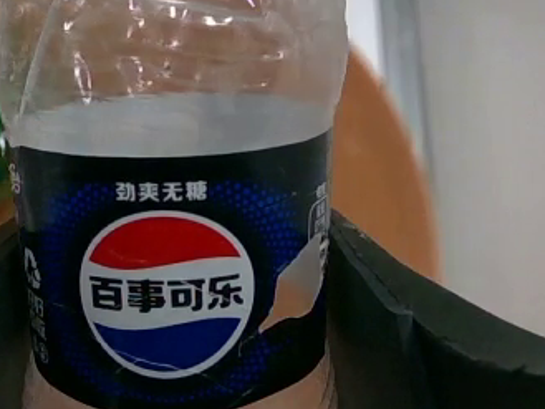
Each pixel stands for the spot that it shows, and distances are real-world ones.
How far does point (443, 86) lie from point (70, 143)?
1.988 feet

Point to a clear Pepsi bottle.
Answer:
(169, 161)

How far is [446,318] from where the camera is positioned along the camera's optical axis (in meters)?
0.088

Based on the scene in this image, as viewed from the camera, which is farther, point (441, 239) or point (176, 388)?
point (441, 239)

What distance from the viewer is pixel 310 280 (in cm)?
11.4

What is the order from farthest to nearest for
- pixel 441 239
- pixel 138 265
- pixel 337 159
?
1. pixel 441 239
2. pixel 337 159
3. pixel 138 265

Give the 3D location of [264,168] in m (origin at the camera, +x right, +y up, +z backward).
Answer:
(-0.001, 0.006, -0.100)

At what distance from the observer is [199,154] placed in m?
0.096

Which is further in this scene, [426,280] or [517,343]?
[426,280]

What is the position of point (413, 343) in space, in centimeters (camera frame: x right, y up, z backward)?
(1.6, -1.6, -7.9)

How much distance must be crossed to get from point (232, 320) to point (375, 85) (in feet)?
0.652

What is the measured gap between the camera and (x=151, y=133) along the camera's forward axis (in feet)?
0.310

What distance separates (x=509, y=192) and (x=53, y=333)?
518 millimetres

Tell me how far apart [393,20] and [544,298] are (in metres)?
0.312

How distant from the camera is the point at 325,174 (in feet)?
0.377

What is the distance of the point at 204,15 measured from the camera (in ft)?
0.314

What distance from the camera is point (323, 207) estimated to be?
116mm

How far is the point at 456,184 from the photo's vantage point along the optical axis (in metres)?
0.622
